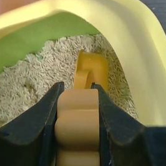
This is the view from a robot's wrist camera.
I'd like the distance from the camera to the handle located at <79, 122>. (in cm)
roughly 11.2 cm

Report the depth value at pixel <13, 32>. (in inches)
roughly 11.0 in

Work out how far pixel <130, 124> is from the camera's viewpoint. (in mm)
roughly 86 mm

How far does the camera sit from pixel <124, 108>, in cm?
roughly 29.8 cm

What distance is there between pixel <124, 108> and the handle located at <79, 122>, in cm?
roughly 19.4 cm

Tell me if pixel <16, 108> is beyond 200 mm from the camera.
yep

